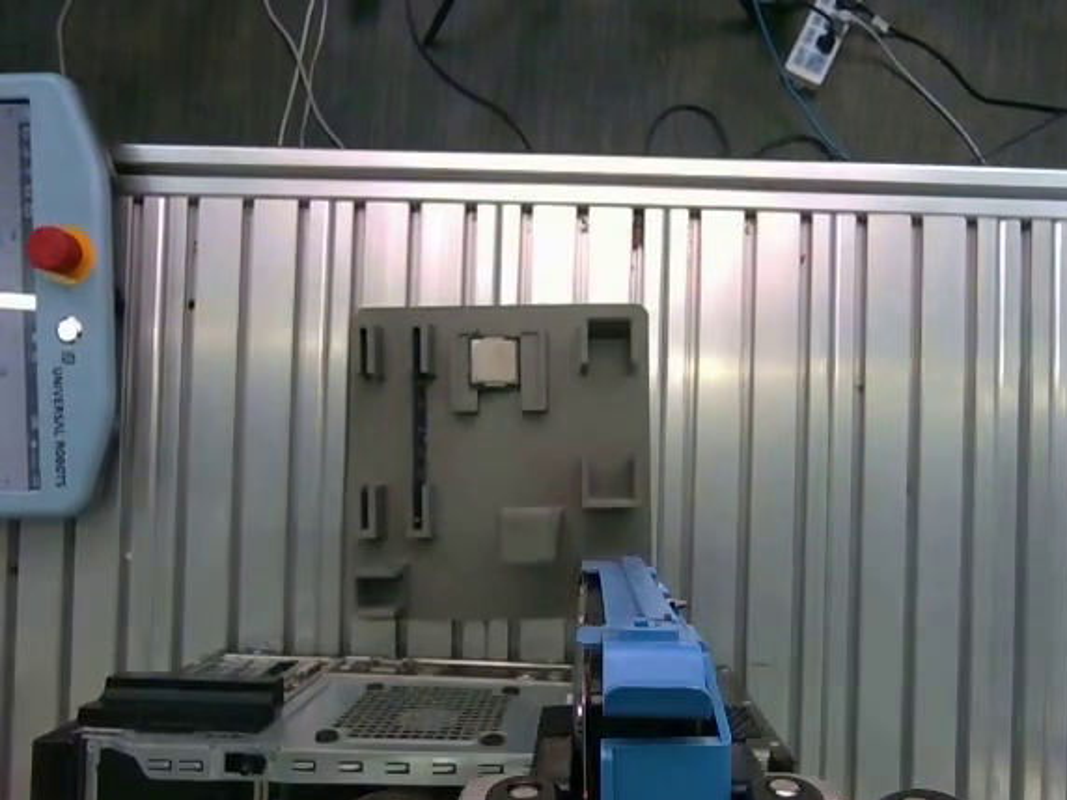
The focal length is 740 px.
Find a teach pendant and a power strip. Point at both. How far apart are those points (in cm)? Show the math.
Teach pendant: pixel (45, 316), depth ≈ 48.8 cm
Power strip: pixel (817, 41), depth ≈ 136.0 cm
Gap in the image plane ≈ 103.3 cm
Depth gap = 136.0 - 48.8 = 87.2 cm
Straight-line distance = √(gap in the image plane² + depth gap²) = √(103.3² + 87.2²) = 135.2 cm
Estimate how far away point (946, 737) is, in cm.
52.3
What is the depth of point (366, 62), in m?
1.384
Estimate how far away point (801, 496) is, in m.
0.526
